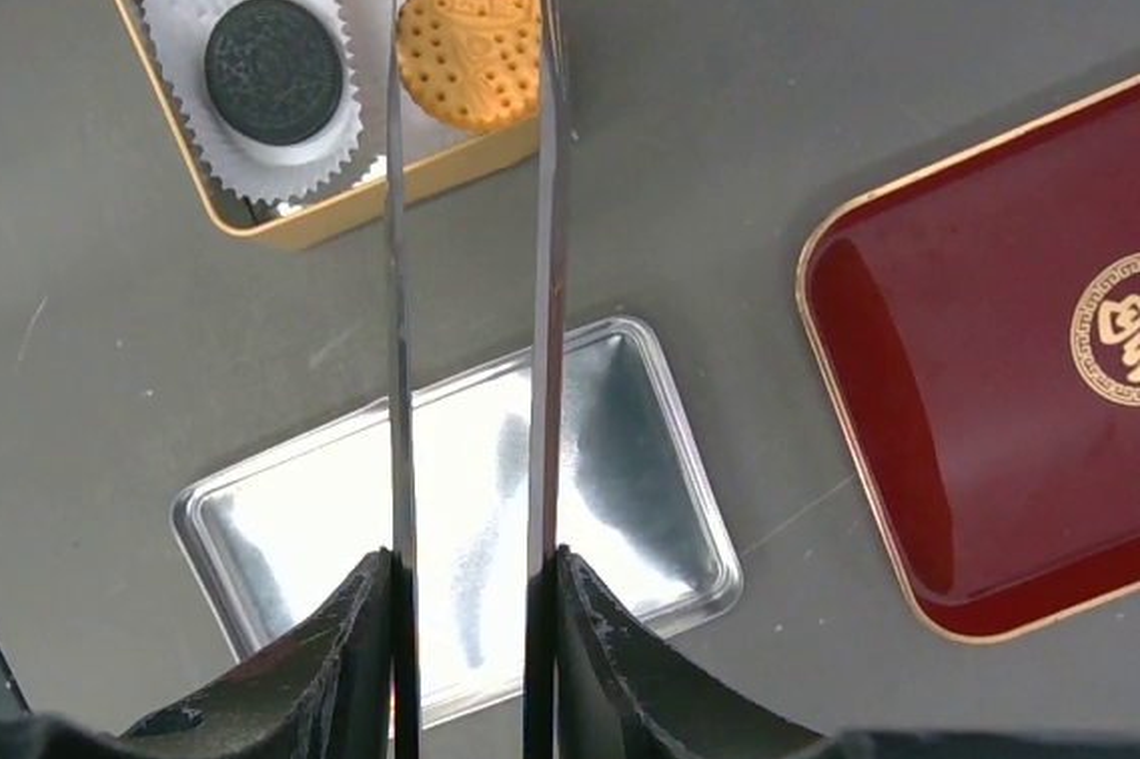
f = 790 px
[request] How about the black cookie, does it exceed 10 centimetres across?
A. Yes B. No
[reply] B
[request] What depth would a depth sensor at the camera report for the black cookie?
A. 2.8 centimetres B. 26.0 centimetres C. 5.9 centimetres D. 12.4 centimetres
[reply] B
